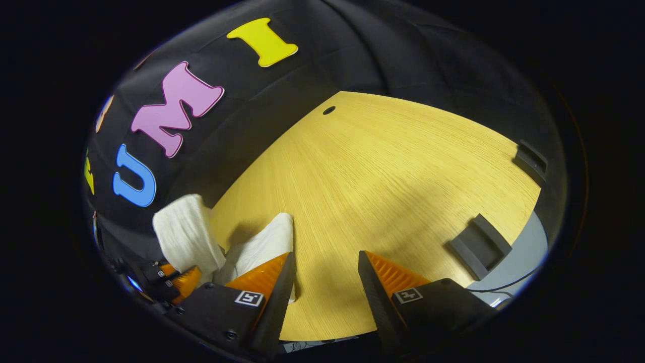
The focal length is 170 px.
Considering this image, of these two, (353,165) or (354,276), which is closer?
(354,276)

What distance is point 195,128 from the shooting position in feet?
1.426

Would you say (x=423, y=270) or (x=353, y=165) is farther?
(x=353, y=165)

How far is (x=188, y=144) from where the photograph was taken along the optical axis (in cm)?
45.8

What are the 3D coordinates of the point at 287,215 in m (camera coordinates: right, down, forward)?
(-0.074, 0.070, 0.321)

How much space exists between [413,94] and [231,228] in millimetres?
966

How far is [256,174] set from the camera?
0.596 metres

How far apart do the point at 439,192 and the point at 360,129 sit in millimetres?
254

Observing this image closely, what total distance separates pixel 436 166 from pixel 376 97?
14.07 inches

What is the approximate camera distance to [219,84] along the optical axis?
1.229 ft

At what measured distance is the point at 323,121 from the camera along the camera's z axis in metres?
0.515

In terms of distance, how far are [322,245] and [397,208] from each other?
5.19 inches

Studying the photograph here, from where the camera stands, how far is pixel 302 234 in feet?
0.922

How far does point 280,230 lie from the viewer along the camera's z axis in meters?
0.293

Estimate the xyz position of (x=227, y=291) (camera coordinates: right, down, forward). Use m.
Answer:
(-0.056, 0.069, 0.061)

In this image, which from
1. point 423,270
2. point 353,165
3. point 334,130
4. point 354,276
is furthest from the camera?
point 334,130

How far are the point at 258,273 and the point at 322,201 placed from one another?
8.29 inches

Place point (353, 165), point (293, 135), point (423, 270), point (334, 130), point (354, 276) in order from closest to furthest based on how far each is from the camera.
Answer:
point (423, 270) < point (354, 276) < point (353, 165) < point (334, 130) < point (293, 135)

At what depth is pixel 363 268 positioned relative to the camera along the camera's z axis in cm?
12.3

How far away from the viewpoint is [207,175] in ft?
1.994

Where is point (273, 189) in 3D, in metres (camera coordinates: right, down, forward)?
(-0.140, 0.014, 0.442)

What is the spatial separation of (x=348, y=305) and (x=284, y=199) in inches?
11.61

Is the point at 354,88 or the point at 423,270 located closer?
the point at 423,270
